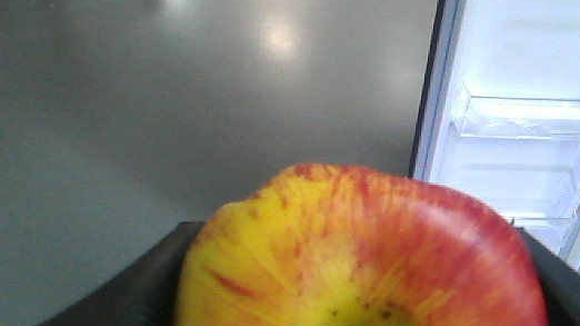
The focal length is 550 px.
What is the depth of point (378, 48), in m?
2.592
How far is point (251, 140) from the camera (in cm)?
197.4
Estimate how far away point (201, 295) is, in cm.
8.6
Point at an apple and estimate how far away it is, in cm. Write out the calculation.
Location: (349, 288)
Opposite edges: (179, 288), (539, 288)
Span in pixels = 539 − 179 = 360 px
Actual span ≈ 5.9 cm
Depth = focal length × actual span ÷ span in pixels = 550 × 5.9 ÷ 360 = 9.0 cm
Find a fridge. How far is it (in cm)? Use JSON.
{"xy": [567, 105], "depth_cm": 96.6}
